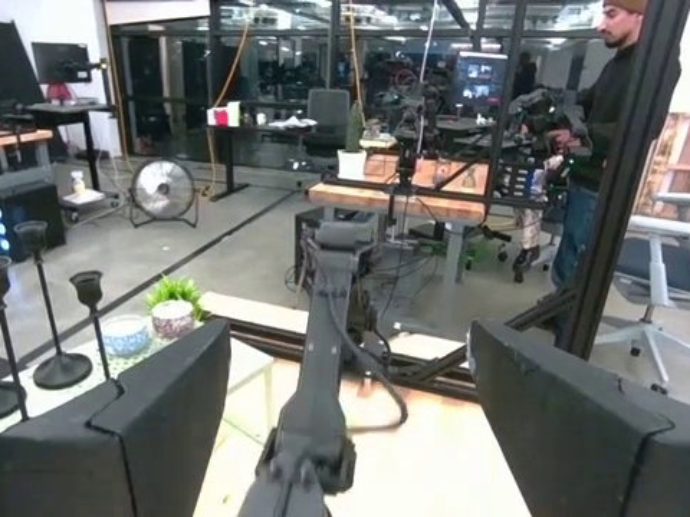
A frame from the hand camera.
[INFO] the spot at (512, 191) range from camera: 2.19 metres
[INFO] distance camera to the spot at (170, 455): 0.07 metres
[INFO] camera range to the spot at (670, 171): 3.92 metres
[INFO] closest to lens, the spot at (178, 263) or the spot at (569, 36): the spot at (178, 263)
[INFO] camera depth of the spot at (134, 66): 3.84 metres
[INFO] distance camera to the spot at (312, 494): 0.35 metres
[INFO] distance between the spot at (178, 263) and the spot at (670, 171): 3.87 metres
